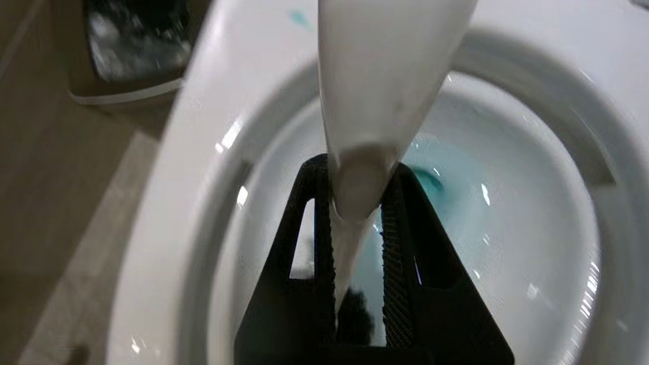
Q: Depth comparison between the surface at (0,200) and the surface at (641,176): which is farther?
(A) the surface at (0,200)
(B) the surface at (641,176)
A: (A)
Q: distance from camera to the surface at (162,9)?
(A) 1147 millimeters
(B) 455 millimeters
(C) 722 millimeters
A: (B)
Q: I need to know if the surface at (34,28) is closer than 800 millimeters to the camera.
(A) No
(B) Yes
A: (B)
